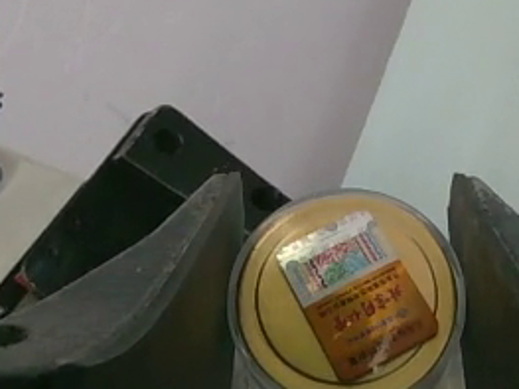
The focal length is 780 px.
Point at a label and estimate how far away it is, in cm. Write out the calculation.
Position in the image: (366, 307)
Edge pixels: (323, 227), (392, 359)
Span in the image = sqrt((392 - 323)^2 + (359 - 227)^2) = 149 px
Physical span: about 2.5 cm
Depth = focal length * physical span / span in the image = 780 * 2.5 / 149 = 13.1 cm
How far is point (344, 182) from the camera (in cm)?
78.7
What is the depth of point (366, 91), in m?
0.848
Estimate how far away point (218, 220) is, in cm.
12.0
